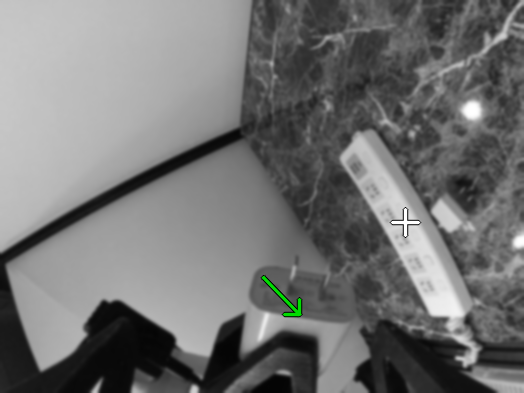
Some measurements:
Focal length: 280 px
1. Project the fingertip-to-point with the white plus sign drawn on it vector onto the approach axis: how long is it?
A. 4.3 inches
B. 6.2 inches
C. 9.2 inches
C
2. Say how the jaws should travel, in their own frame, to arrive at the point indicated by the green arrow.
right: 0.6 inches, then up: 0.3 inches, then forward: 0.2 inches
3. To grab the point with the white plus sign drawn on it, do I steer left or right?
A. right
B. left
A
